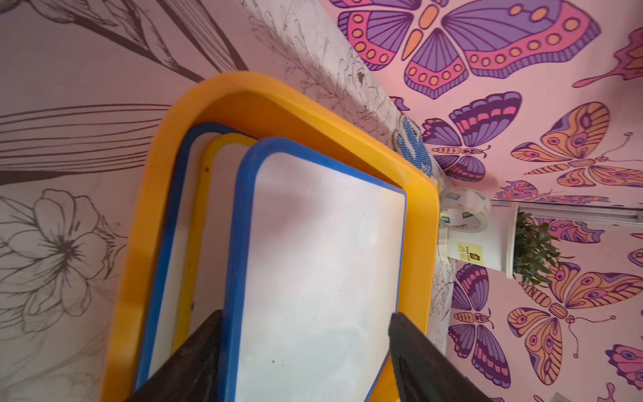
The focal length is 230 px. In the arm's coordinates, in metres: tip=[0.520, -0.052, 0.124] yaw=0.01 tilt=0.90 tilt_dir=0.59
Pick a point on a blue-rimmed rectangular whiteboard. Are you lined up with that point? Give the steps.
Blue-rimmed rectangular whiteboard: at (313, 278)
Going straight down, the gripper lands at: (281, 307)
Offset right in the picture: about 0.025 m
Offset up in the picture: about 0.006 m
Picture right, in the arm's axes = (cos(yaw), sin(yaw)) = (cos(0.01), sin(0.01)) = (1.000, 0.010)
Picture up, in the arm's axes = (-sin(yaw), cos(yaw)) = (-0.010, 1.000)
Move = offset right * picture right + offset up * picture up = 0.025 * (1.000, 0.010) + 0.006 * (-0.010, 1.000) = (0.025, 0.006) m
Goal = tip + move = (0.520, -0.052) + (0.025, 0.006) = (0.545, -0.046) m
Length of the move = sqrt(0.025^2 + 0.006^2) = 0.026 m
Lined up (within 0.02 m)? 0.026 >= 0.02, so no
